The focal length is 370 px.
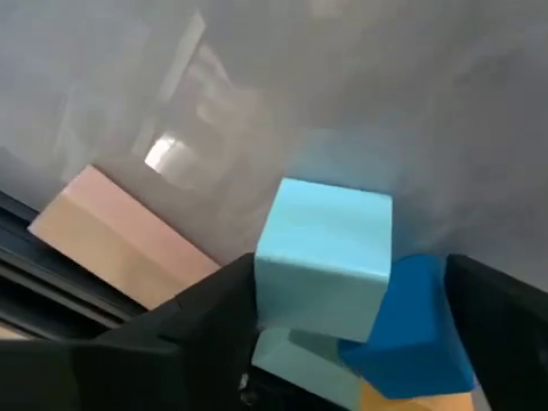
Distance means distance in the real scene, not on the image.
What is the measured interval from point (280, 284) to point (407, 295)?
0.039 meters

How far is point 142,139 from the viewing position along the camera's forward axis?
0.110 metres

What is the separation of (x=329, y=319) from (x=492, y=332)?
0.120 feet

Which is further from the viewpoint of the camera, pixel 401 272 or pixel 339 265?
pixel 401 272

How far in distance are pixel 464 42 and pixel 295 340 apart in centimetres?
10.7

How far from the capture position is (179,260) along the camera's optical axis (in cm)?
13.1

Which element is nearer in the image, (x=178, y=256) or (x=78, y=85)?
(x=78, y=85)

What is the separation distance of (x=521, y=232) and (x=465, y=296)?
0.028 m

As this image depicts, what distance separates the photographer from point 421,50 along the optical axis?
0.074 metres

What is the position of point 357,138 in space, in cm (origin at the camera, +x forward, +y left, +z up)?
(9.2, -2.1, 1.7)

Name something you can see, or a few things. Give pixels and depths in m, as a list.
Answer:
- light blue block (323,257): 0.080 m
- darker blue block (414,320): 0.092 m

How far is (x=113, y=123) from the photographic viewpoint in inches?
4.29

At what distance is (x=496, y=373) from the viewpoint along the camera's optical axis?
0.075 meters

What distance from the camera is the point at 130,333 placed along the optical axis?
6.5 centimetres

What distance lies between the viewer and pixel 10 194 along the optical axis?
0.142 m

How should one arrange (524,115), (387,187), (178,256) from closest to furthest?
1. (524,115)
2. (387,187)
3. (178,256)

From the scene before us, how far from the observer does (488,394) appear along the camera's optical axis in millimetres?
79

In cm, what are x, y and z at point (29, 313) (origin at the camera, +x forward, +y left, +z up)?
(16.7, 10.4, -4.6)
